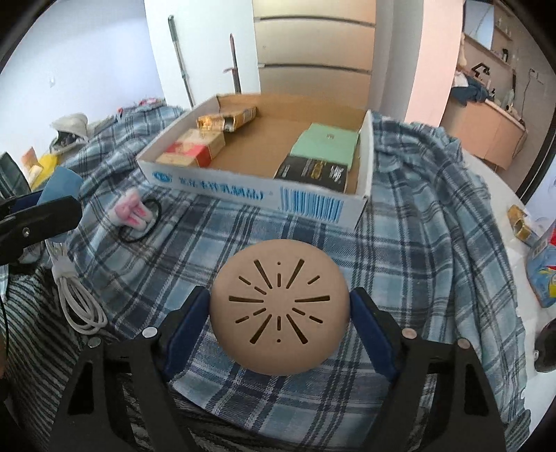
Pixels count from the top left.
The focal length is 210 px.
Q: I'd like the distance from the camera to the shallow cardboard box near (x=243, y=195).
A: Approximately 0.18 metres
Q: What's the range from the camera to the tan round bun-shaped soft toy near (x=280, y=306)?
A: Approximately 0.11 metres
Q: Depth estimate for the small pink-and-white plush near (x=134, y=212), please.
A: Approximately 0.18 metres
